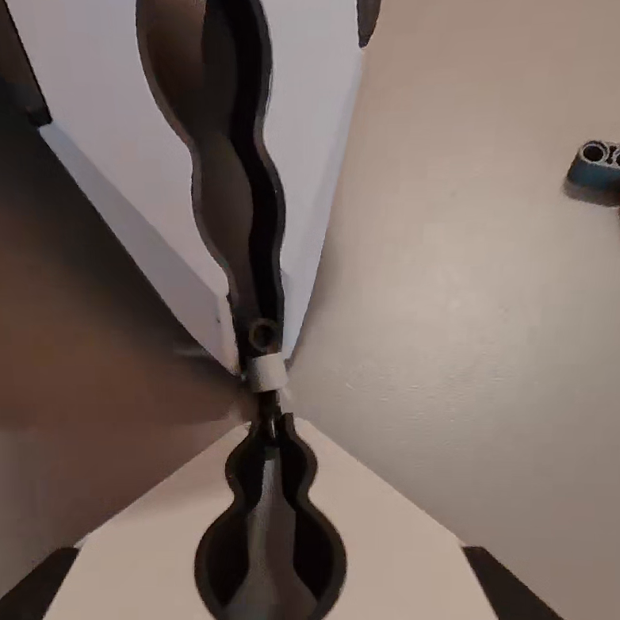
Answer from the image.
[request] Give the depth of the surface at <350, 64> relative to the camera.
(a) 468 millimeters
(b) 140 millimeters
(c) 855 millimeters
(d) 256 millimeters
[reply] (b) 140 millimeters
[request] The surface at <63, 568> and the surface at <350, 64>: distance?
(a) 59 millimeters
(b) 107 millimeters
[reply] (b) 107 millimeters
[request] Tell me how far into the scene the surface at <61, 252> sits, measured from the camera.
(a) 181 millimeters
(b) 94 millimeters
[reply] (a) 181 millimeters
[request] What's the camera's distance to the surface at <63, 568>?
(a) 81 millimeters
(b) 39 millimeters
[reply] (a) 81 millimeters
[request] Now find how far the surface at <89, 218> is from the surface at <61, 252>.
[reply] 13 millimeters.
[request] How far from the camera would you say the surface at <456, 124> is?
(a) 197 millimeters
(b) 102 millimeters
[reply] (a) 197 millimeters
